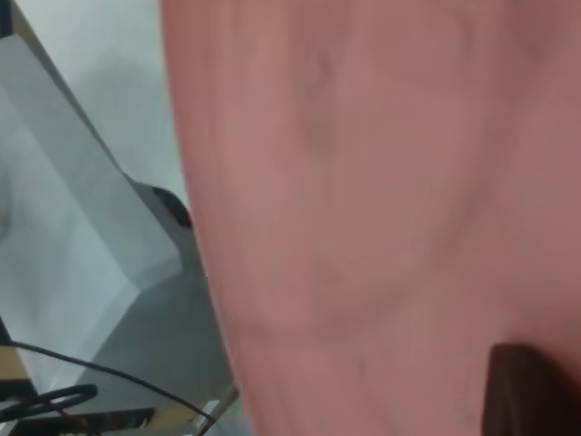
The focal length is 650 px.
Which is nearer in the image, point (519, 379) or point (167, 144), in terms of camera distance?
point (519, 379)

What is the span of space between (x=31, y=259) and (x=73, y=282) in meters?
0.12

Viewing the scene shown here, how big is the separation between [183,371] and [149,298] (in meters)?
0.24

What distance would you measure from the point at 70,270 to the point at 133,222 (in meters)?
0.13

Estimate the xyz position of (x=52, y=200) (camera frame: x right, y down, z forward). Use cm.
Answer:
(-40.9, -2.9, 114.6)

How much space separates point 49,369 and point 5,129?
0.48m

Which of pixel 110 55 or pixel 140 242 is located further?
pixel 140 242

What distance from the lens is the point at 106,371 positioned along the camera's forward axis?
3.413 feet

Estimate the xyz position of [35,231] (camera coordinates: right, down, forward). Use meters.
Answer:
(-0.444, 0.025, 1.159)

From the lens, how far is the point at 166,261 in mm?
1054

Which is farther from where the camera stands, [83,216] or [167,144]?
[83,216]

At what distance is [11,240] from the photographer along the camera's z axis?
1196mm

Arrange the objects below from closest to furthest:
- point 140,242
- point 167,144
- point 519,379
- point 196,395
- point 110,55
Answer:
1. point 519,379
2. point 167,144
3. point 110,55
4. point 140,242
5. point 196,395

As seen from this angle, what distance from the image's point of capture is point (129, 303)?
989mm

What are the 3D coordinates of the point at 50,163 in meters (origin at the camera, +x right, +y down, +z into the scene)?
(-0.418, -0.096, 1.162)

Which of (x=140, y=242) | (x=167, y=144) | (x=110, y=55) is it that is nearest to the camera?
(x=167, y=144)

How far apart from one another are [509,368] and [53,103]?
1245 millimetres

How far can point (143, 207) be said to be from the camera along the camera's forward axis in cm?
112.0

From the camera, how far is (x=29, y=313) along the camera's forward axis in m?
1.13

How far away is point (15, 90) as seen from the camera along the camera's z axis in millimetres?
1244

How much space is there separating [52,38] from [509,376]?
1.642 ft

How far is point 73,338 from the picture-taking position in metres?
1.05

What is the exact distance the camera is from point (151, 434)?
4.463 ft
